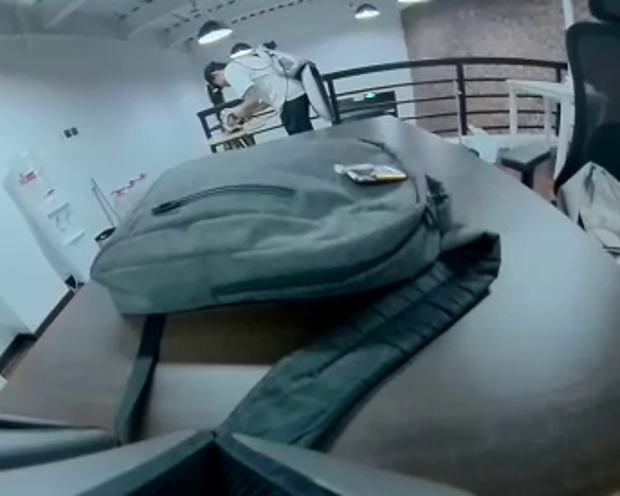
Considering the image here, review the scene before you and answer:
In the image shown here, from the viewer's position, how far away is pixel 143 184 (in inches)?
115.55

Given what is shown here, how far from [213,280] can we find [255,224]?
0.068m

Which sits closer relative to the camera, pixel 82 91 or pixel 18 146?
pixel 18 146

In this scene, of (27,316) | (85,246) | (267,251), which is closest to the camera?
(267,251)

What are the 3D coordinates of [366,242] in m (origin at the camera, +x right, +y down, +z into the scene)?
(0.048, -0.005, 0.238)

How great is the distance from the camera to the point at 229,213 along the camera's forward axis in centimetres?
26.3

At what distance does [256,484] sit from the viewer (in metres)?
0.063

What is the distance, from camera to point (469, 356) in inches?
8.24

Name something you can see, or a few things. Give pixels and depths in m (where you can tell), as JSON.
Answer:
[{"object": "strap", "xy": [373, 339]}, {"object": "backpack", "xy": [273, 240], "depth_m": 0.246}]

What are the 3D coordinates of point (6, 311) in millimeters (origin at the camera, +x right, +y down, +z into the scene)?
(-2161, 369, 1113)

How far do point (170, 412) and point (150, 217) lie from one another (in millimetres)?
219

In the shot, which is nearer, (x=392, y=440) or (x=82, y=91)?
(x=392, y=440)

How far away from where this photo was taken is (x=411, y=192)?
0.275 metres

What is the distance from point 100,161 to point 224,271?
323.9cm

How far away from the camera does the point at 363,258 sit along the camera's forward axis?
23.9cm

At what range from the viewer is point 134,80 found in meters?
3.115

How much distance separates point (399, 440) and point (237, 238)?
210 millimetres

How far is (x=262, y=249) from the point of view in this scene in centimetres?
24.0
